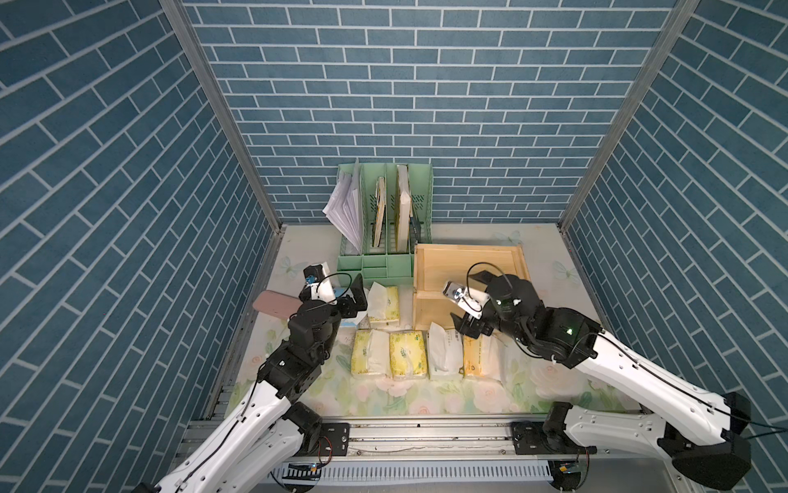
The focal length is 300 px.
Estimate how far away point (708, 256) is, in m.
0.67
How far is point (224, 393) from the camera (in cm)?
84.6
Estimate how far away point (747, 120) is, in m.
0.59
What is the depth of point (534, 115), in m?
0.93
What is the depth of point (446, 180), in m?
1.11
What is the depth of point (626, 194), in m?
0.93
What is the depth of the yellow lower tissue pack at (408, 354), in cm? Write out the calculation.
Edges: (390, 354), (427, 354)
Real span ≈ 10.3 cm
Span in pixels = 427 - 390 = 37 px
Distance from the camera = focal length * real span / span in pixels = 300 * 10.3 / 37 = 83.5 cm
